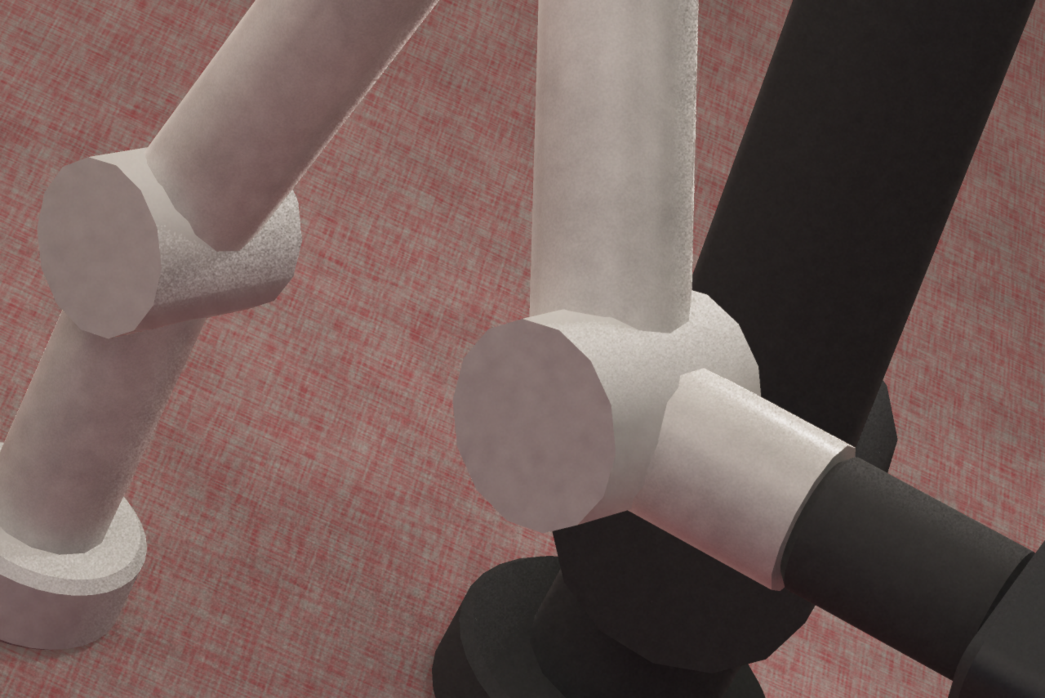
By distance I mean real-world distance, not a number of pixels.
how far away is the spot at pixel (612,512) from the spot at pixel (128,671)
35 centimeters
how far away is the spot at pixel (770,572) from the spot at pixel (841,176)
26 centimeters
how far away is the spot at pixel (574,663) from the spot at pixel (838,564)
37 centimeters
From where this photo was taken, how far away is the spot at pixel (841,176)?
133 centimeters
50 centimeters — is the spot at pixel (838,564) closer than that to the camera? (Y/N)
N
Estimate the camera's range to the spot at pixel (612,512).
112 centimeters
